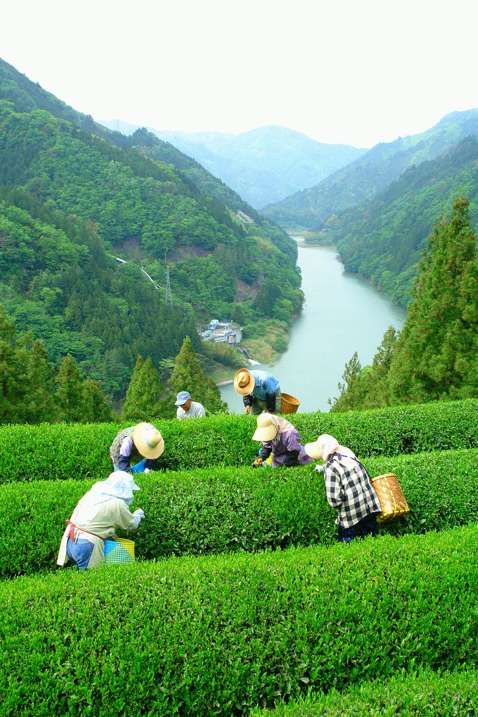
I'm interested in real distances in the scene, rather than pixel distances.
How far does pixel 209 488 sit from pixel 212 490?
0.07m

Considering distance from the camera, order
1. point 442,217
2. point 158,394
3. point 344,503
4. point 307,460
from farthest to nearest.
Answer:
point 158,394 > point 442,217 > point 307,460 > point 344,503

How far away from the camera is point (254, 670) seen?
13.5 ft

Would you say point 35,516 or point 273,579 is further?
point 35,516

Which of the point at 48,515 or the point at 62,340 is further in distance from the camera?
the point at 62,340

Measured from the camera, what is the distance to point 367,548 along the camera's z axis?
17.7ft

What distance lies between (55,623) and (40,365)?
18004 millimetres

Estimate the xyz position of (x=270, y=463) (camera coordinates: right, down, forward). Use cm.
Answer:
(50, 170, 759)

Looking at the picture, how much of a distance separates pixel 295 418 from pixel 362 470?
4035mm

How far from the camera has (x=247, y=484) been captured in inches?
274

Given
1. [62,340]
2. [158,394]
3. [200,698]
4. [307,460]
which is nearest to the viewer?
[200,698]

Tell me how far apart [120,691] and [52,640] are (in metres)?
0.78

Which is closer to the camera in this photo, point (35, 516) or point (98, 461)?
point (35, 516)

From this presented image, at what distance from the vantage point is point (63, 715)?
12.3 ft

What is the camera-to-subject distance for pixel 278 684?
4127mm

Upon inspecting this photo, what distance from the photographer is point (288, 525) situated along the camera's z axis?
6.37 m

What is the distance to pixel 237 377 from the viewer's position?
8.50m

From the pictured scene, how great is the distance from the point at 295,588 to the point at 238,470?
2759 mm

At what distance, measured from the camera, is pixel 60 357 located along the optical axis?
171 ft

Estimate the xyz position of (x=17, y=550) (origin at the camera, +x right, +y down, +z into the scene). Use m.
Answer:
(-2.73, 2.36, 5.78)

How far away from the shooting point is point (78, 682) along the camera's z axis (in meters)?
3.93

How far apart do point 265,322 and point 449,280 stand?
2410 inches

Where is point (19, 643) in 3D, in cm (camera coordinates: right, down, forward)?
(-194, 251, 413)
